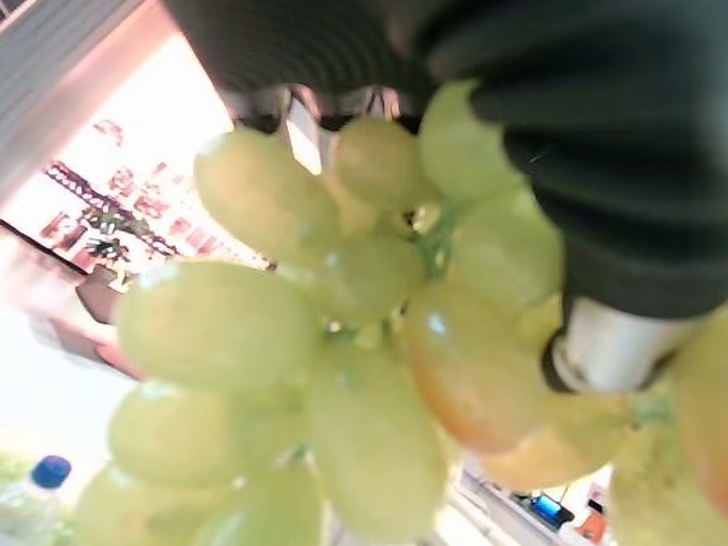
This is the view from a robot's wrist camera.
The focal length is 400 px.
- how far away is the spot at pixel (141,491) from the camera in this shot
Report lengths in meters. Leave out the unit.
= 0.081
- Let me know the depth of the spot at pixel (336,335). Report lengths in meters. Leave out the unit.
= 0.092
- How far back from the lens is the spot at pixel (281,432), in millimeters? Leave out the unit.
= 86
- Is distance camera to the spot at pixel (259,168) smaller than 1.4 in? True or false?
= false
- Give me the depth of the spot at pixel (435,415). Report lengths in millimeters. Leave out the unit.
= 84
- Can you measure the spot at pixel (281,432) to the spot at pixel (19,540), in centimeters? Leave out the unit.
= 40.9
